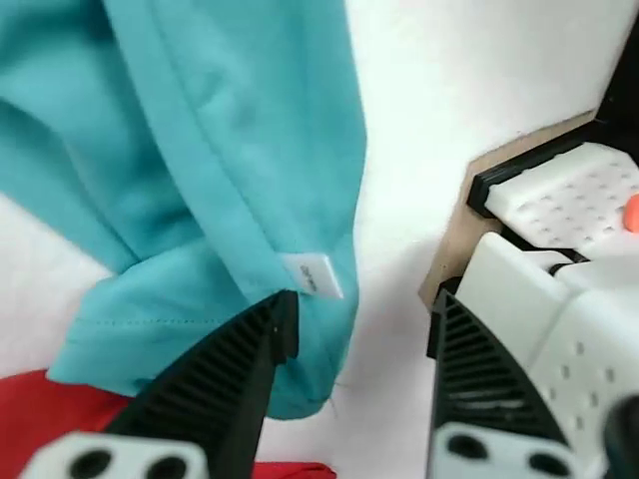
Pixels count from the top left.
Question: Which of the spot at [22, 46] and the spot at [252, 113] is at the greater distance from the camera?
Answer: spot at [252, 113]

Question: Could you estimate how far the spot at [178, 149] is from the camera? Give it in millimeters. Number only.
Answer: 144

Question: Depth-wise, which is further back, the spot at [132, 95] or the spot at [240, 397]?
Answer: spot at [132, 95]

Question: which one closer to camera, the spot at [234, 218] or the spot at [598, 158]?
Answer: spot at [234, 218]

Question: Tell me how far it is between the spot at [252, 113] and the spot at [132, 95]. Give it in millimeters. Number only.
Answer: 37

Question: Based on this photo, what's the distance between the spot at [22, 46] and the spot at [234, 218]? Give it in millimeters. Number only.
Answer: 76

